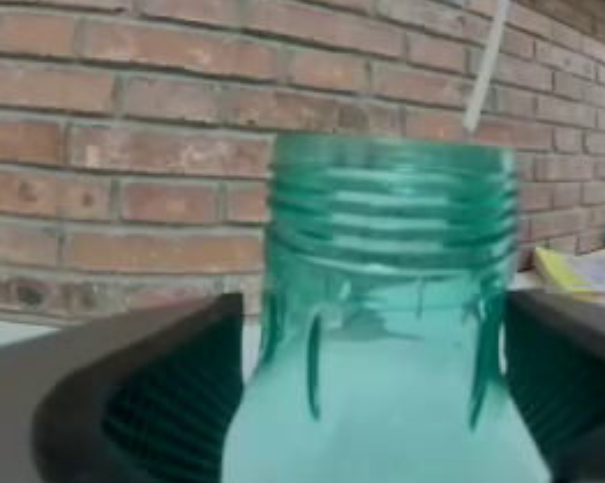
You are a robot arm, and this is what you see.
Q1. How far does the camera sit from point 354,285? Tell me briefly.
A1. Depth: 7.2 centimeters.

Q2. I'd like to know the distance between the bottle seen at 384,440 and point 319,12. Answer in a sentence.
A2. The distance is about 46.2 centimeters.

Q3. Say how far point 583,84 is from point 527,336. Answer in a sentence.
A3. It's about 81.3 centimeters.

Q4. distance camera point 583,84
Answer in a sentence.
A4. That's 55.5 centimeters.

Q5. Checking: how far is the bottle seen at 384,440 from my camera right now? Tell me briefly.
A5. 7.3 centimeters from the camera.

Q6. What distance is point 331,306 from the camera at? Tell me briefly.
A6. 7.6 centimeters, roughly.

